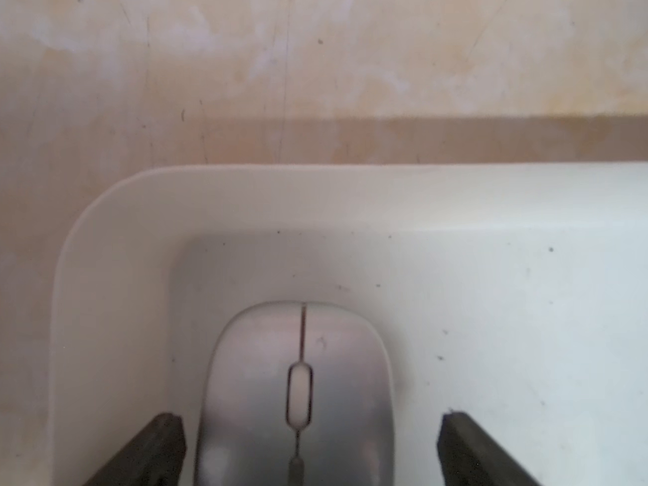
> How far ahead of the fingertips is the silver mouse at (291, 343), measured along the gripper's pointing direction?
Roughly 12 mm.
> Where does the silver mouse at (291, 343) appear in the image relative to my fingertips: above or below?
Above.
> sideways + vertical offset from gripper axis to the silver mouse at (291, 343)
Left by 4 mm, up by 20 mm.
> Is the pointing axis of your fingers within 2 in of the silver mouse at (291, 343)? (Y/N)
Y
